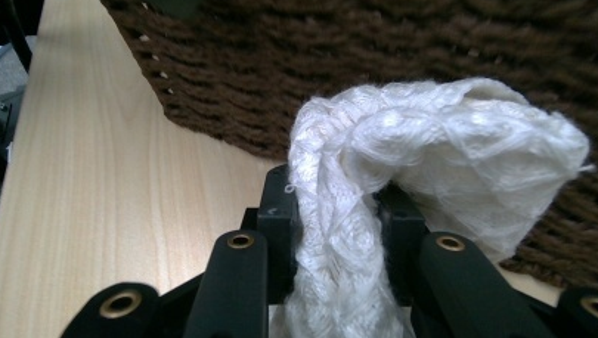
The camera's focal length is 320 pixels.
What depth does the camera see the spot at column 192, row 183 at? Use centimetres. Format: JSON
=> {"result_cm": 16.8}
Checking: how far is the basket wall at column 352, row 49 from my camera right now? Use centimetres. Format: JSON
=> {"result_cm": 8.9}
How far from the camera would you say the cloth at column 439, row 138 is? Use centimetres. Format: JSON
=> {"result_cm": 6.8}
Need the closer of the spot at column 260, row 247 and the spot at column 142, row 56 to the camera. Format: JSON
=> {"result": "spot at column 260, row 247"}
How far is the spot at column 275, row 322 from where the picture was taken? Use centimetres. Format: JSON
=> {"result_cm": 8.1}
